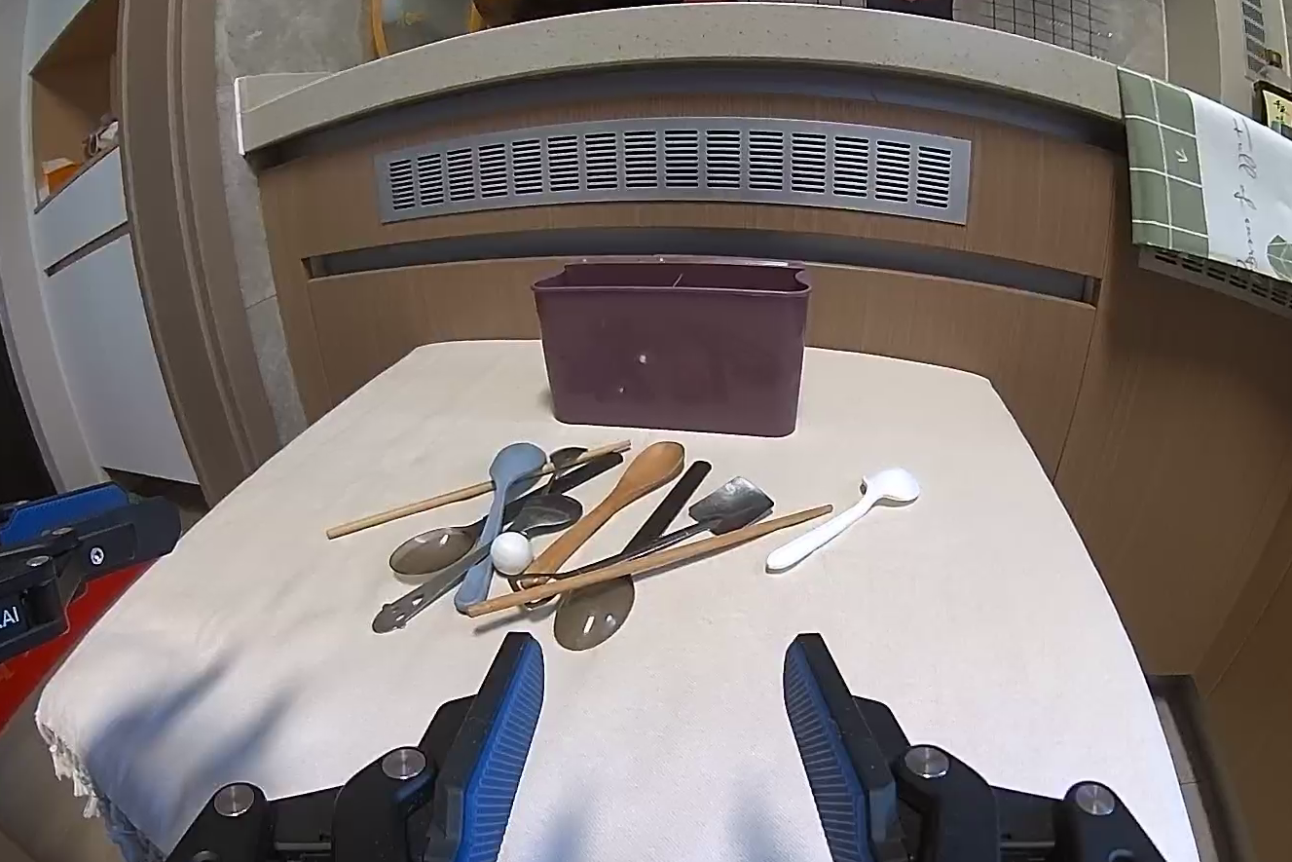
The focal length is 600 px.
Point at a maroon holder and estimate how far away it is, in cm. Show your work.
Location: (646, 343)
Edge pixels: (541, 334), (802, 352)
Span in the image = √((802 - 541)² + (352 - 334)²) = 262 px
True span ≈ 17.7 cm
Depth = focal length × true span / span in the image = 600 × 17.7 / 262 = 40.5 cm
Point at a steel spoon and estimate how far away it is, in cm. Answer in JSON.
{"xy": [543, 514], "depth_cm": 33.2}
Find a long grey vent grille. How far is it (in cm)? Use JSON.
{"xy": [641, 159], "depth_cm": 48.0}
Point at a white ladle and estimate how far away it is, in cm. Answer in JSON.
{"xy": [895, 484], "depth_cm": 34.3}
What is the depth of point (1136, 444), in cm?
49.4
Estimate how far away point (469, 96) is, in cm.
47.3
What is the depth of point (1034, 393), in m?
0.502
